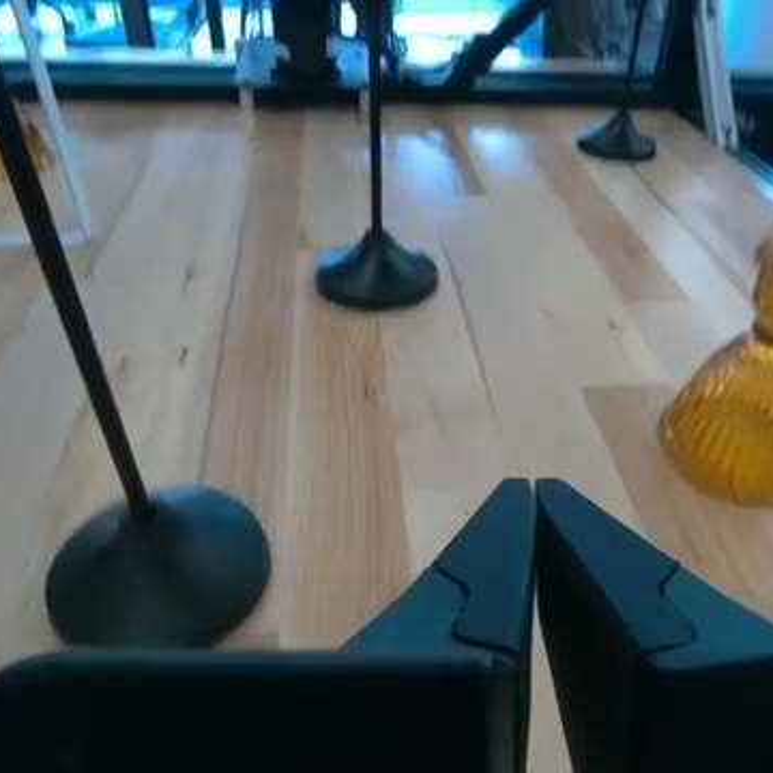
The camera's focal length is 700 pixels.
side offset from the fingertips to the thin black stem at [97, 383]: Left by 111 mm
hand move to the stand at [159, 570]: Left by 109 mm, then down by 72 mm, then forward by 90 mm
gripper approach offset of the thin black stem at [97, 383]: 78 mm
